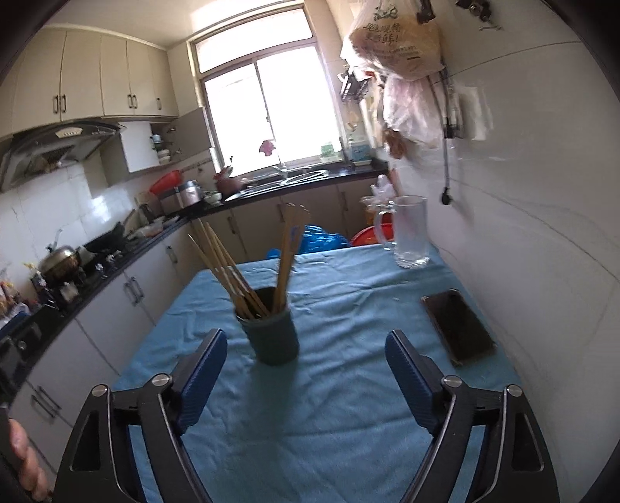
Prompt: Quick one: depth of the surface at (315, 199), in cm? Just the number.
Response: 147.4

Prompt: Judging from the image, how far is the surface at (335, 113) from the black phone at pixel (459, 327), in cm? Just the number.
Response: 190.7

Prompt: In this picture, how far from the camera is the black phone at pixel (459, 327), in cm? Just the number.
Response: 31.0

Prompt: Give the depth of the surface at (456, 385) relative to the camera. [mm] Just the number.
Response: 65

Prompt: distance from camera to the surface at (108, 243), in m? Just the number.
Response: 1.053

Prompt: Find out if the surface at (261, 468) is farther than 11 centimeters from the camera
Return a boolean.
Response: True

